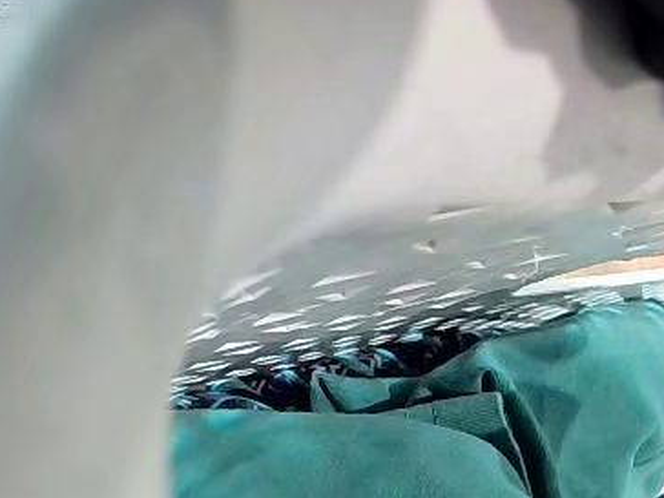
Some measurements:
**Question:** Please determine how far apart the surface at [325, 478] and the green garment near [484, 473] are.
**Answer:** Approx. 3.4 centimetres

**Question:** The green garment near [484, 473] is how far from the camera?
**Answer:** Approx. 11.9 centimetres

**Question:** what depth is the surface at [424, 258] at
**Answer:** Approx. 8.7 centimetres

